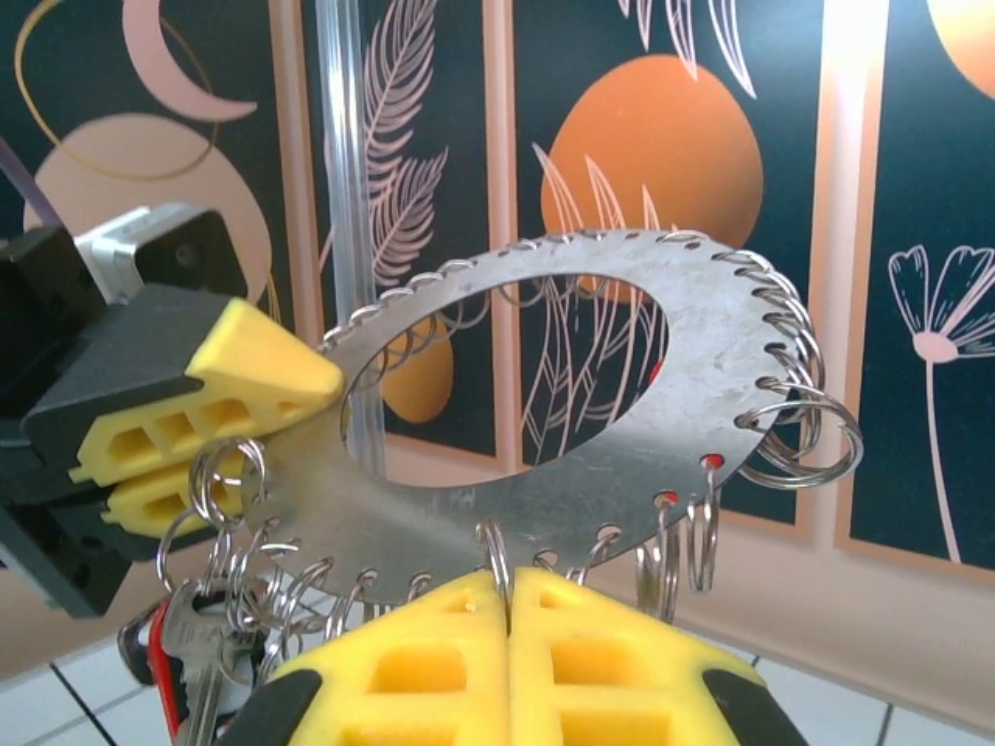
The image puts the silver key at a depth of 13.2 cm.
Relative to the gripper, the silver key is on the left.
